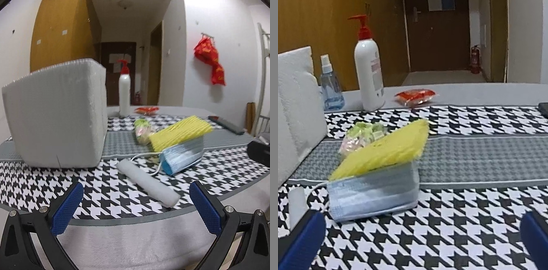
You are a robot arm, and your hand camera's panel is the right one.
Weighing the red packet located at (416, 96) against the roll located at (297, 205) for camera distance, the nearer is the roll.
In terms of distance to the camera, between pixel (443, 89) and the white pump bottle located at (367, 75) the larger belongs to pixel (443, 89).
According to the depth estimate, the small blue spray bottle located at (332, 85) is 50 cm from the camera.
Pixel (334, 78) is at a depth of 50 cm.
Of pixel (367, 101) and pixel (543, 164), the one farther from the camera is pixel (367, 101).
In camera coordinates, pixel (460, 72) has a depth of 376 cm.
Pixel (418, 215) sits 22 cm from the camera.
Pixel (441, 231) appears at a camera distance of 20 cm.
